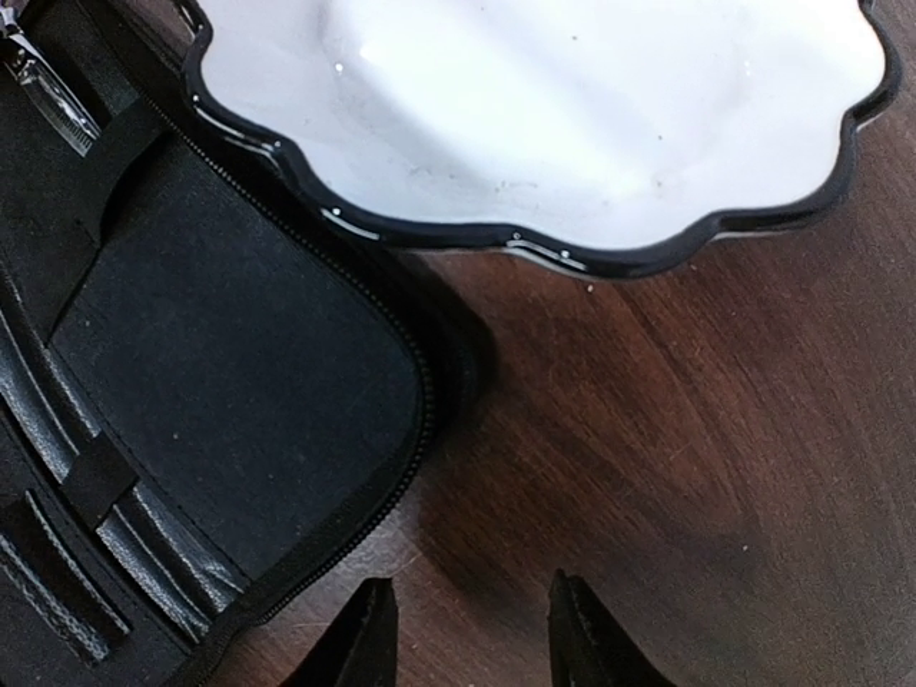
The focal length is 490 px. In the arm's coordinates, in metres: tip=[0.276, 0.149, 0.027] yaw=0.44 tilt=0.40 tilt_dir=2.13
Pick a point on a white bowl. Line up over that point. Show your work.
White bowl: pixel (596, 136)
Going straight down, the gripper lands at: (476, 562)
Gap right in the picture ≈ 0.029 m
Gap up in the picture ≈ 0.098 m
Picture right, in the arm's axes = (cos(yaw), sin(yaw)) = (cos(0.44), sin(0.44)) = (0.905, 0.426)
Picture up, in the arm's axes = (-sin(yaw), cos(yaw)) = (-0.426, 0.905)
Move = gap right * picture right + gap up * picture up = 0.029 * (0.905, 0.426) + 0.098 * (-0.426, 0.905) = (-0.016, 0.101) m
New position = tip + move = (0.276, 0.149) + (-0.016, 0.101) = (0.260, 0.250) m
Distance to move = sqrt((-0.016)^2 + 0.101^2) = 0.102 m
Lined up before moving (within 0.02 m)? 0.102 >= 0.02, so no
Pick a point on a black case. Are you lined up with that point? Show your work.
Black case: pixel (231, 385)
Going straight down, the gripper lands at: (476, 562)
Gap right in the picture ≈ -0.057 m
Gap up in the picture ≈ 0.046 m
Picture right, in the arm's axes = (cos(yaw), sin(yaw)) = (cos(0.44), sin(0.44)) = (0.905, 0.426)
Picture up, in the arm's axes = (-sin(yaw), cos(yaw)) = (-0.426, 0.905)
Move = gap right * picture right + gap up * picture up = -0.057 * (0.905, 0.426) + 0.046 * (-0.426, 0.905) = (-0.071, 0.017) m
New position = tip + move = (0.276, 0.149) + (-0.071, 0.017) = (0.205, 0.166) m
Distance to move = sqrt((-0.071)^2 + 0.017^2) = 0.073 m
Lined up (within 0.02 m)? 0.073 >= 0.02, so no
